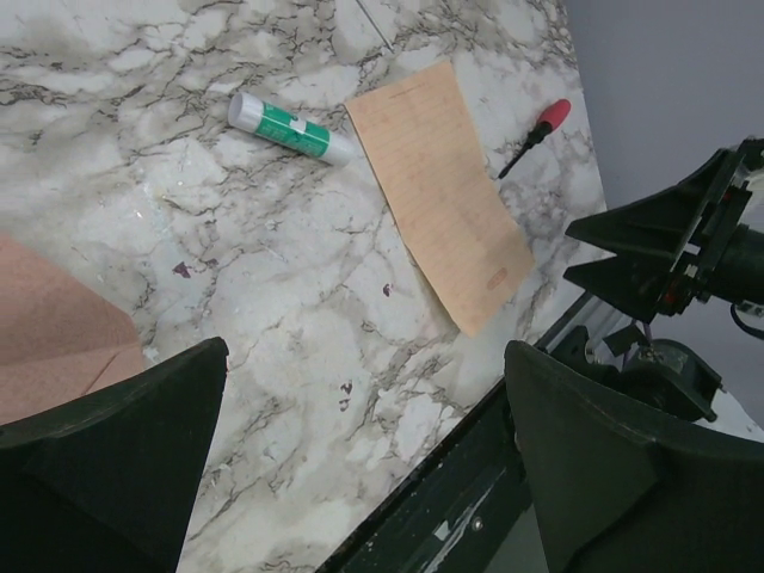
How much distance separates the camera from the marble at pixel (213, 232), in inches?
10.4 in from the camera.
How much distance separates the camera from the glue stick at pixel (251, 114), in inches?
10.4 in from the camera.
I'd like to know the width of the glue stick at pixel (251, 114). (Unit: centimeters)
Around 1.8 cm, I'd say.
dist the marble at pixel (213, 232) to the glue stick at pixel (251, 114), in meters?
Around 0.070 m.
